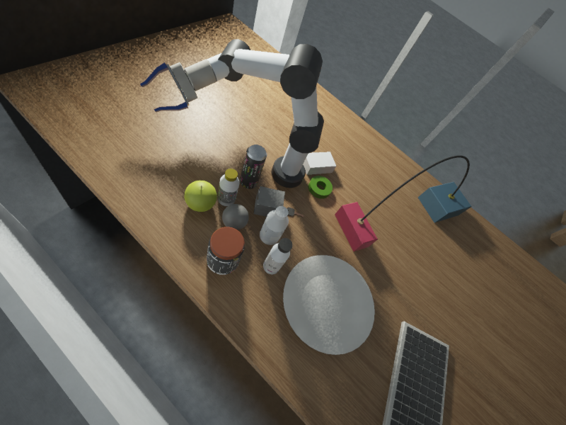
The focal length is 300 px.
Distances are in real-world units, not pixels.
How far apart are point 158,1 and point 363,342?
4.019 ft

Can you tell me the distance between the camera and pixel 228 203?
2.601 feet

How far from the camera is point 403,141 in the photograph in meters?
2.302

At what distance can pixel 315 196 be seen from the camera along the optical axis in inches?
35.28

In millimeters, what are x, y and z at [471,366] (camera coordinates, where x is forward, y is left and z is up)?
(758, -479, -391)

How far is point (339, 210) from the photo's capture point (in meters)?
0.853

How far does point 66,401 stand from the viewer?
3.450 ft

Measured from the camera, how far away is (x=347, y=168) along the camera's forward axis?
993mm

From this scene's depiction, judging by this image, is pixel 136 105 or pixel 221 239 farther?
pixel 136 105

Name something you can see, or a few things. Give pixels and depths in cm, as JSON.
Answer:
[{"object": "box", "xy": [268, 200], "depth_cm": 78.2}, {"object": "bottle", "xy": [274, 225], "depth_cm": 69.9}]

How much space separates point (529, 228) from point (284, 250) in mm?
2375

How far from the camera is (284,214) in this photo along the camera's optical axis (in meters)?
0.683

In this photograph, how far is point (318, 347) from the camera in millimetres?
669

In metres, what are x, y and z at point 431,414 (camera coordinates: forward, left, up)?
(0.658, -0.329, -0.446)

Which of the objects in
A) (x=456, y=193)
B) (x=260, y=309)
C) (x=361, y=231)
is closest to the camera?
(x=260, y=309)

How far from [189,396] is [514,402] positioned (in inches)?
41.30

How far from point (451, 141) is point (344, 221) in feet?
6.961

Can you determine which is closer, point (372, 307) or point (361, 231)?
point (372, 307)
